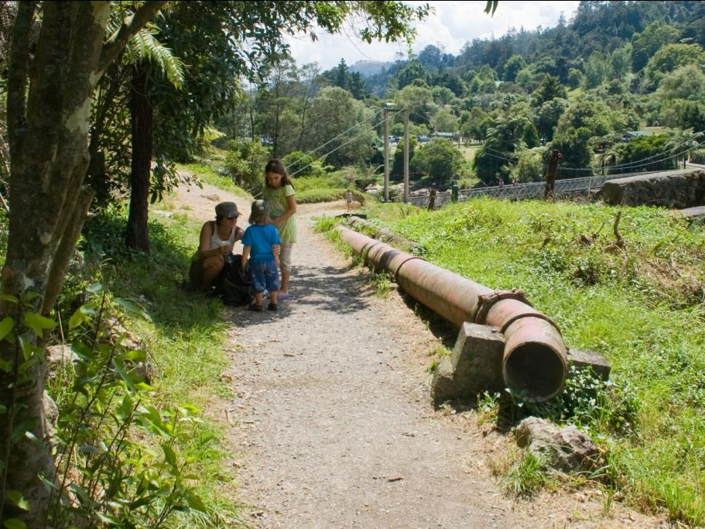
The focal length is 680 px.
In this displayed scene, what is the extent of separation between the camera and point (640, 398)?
494cm

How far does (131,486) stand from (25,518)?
920mm

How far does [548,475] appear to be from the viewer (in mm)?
3993

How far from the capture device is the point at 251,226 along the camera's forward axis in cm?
757

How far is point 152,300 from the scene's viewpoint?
7095 millimetres

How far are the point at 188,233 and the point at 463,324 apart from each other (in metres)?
8.65

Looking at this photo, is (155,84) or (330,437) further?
(155,84)

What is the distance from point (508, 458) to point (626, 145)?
5308cm

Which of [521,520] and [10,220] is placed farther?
[521,520]

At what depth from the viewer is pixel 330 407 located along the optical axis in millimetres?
5228

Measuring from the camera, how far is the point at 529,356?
487cm

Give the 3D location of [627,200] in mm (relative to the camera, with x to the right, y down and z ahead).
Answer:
(5869, -1355, 14471)

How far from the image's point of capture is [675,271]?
347 inches

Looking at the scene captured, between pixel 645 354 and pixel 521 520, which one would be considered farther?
pixel 645 354

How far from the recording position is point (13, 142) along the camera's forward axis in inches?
90.7

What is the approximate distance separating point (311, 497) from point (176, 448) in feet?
2.88

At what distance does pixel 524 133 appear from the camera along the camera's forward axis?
73.9 m

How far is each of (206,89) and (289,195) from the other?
209 cm

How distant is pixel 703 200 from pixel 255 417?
1366 cm

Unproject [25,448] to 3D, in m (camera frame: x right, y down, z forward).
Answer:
(-1.19, 0.67, 2.47)

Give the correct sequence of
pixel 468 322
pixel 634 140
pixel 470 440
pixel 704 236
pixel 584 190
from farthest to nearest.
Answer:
pixel 634 140, pixel 584 190, pixel 704 236, pixel 468 322, pixel 470 440

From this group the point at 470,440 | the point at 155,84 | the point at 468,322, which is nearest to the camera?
the point at 470,440

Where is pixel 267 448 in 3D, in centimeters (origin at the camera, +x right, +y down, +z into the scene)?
(-57, 122, 452)
